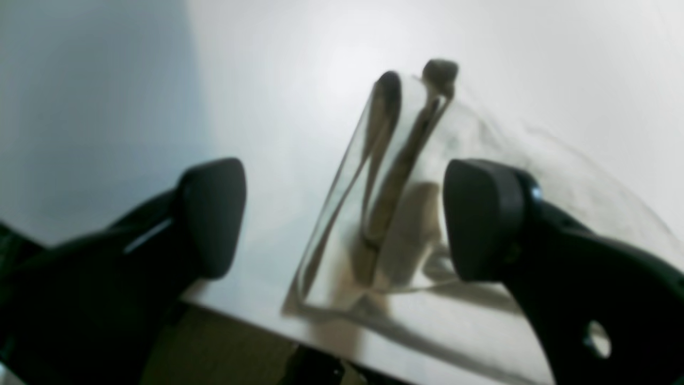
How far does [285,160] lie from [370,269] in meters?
0.067

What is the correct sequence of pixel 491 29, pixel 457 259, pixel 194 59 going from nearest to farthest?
1. pixel 457 259
2. pixel 194 59
3. pixel 491 29

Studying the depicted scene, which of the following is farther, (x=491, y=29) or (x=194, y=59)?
(x=491, y=29)

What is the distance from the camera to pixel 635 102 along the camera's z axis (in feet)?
0.758

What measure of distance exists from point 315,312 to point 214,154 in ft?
0.276

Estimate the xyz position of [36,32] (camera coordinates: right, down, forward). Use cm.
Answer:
(-11.4, -6.0, 10.3)

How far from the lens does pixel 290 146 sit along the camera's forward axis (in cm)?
13.4

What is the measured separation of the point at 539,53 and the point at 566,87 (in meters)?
0.032

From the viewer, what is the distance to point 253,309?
0.126 m

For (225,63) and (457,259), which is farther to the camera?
(225,63)

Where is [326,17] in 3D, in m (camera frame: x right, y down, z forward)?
(-0.010, -0.088, 0.143)

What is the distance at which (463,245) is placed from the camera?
3.35 inches

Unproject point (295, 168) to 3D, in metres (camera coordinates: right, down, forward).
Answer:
(-0.024, -0.012, 0.135)

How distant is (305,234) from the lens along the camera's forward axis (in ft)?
0.444

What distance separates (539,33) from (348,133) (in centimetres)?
16.2

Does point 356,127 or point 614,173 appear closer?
point 356,127

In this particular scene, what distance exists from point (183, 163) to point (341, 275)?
85 millimetres

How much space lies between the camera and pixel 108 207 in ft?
0.359

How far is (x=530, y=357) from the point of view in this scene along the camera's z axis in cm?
18.1

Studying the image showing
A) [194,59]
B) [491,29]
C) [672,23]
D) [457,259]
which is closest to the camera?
[457,259]

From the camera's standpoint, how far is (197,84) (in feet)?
0.400

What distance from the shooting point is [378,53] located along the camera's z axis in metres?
0.152

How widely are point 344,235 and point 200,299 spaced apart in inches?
2.63
